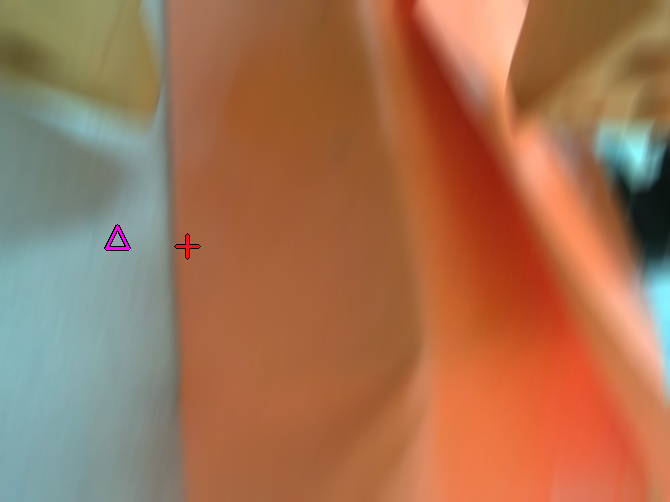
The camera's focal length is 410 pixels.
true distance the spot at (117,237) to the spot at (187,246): 0.6 in.
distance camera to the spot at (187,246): 4.0 in.
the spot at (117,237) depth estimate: 3.8 in.
